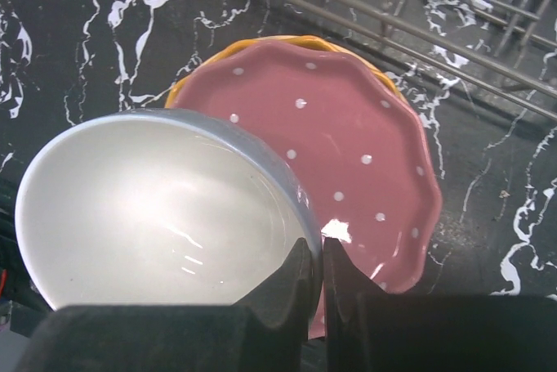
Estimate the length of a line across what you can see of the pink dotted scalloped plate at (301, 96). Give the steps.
Actual span ≈ 16.1 cm
Opposite edges: (234, 55), (433, 229)
Span in the image = √((433 − 234)² + (229 − 55)²) = 264 px
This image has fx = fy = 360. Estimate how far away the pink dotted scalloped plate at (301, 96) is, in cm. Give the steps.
Distance from the camera = focal length × actual span ÷ span in the image = 360 × 16.1 ÷ 264 = 22.0 cm
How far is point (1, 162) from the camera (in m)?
0.325
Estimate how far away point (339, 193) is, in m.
0.237
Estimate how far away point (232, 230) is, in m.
0.172
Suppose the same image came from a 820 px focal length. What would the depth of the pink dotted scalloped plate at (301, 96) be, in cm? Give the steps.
Distance from the camera = focal length × actual span ÷ span in the image = 820 × 16.1 ÷ 264 = 50.0 cm
